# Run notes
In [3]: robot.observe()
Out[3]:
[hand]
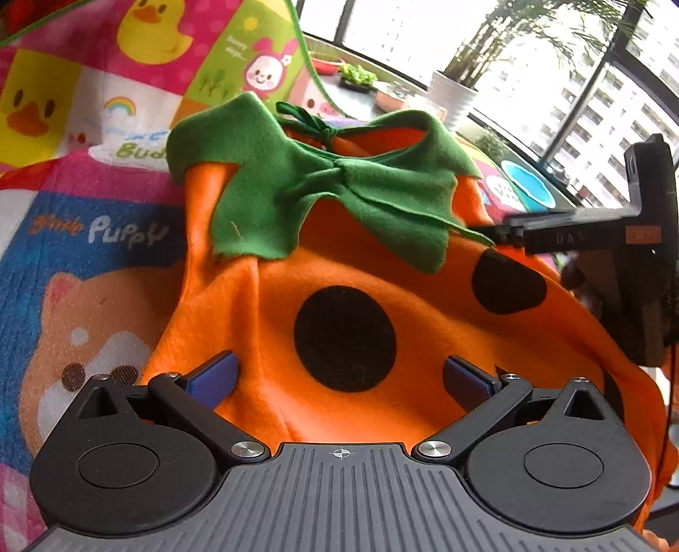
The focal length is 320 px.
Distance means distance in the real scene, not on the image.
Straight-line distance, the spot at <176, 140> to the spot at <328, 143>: 12 centimetres.
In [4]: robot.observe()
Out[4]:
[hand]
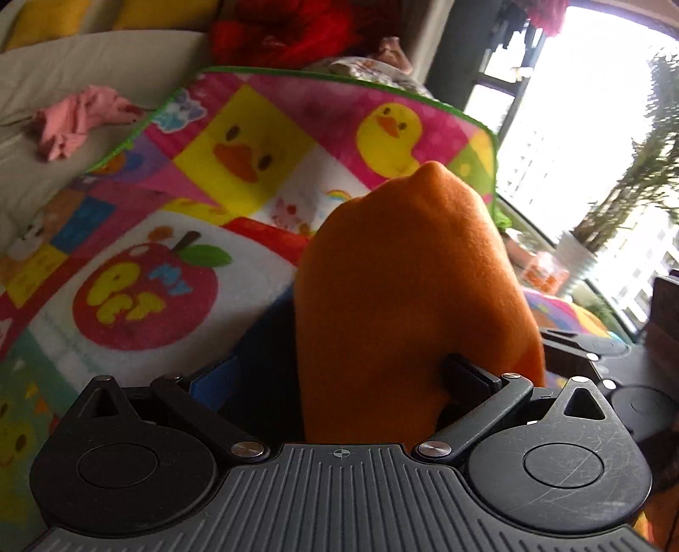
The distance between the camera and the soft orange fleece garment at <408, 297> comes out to 14 centimetres.
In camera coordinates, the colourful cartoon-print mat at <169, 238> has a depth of 26 centimetres.
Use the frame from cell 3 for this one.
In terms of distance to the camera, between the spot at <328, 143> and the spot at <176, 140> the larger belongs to the spot at <328, 143>.
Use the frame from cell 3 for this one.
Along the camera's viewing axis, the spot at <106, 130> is 34 centimetres out.
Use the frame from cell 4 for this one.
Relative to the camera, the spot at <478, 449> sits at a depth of 6 centimetres.
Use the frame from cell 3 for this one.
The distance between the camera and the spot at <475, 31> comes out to 123 centimetres.
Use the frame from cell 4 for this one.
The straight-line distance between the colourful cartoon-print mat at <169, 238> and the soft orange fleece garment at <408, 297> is 23 centimetres.
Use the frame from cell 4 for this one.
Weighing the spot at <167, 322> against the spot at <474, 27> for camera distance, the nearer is the spot at <167, 322>.
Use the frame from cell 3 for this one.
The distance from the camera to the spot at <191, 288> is 15 centimetres.
